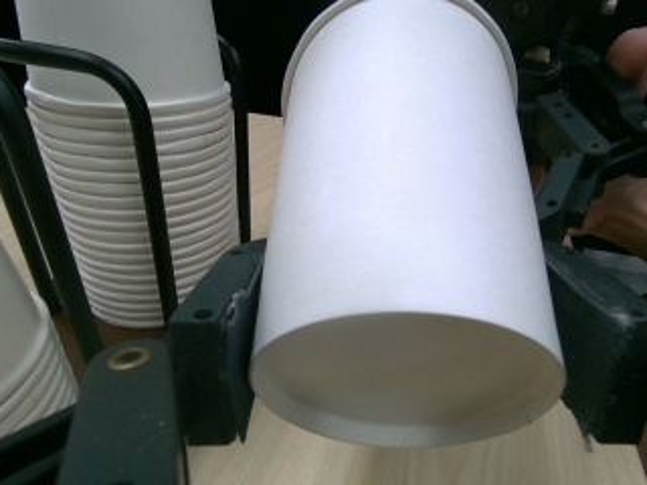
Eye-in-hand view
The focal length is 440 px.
Judge whether the cup at <403, 251> lies more than 10 centimetres away from the camera. (Y/N) -> N
Which is farther away in this picture, the spot at pixel <645, 37> or the spot at pixel <391, 287>? -> the spot at pixel <645, 37>
what is distance of the spot at pixel <607, 395> to the camera
Measure in centimeters. No need to be exact. -> about 6 centimetres
How far does the camera sit from the spot at pixel <330, 130>, in centimeters? No need to be exact. -> about 8 centimetres
Estimate the distance from the camera to the spot at pixel <520, 213>. Measure in centimeters. No need to be exact. -> about 7 centimetres
Distance of the spot at pixel <217, 461> from the lens, in centimeters? No need to be exact. -> about 16 centimetres
